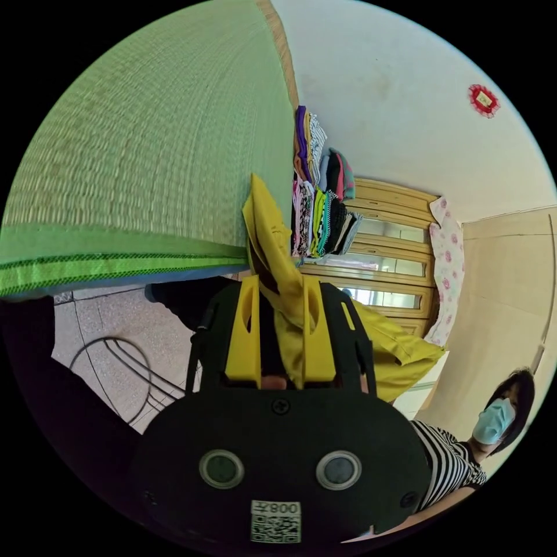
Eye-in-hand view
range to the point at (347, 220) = 3.7 ft
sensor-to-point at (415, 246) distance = 4.2 ft
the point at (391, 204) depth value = 4.1 ft
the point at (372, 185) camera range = 4.1 ft
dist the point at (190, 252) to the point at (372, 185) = 5.6 ft
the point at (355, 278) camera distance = 4.8 ft
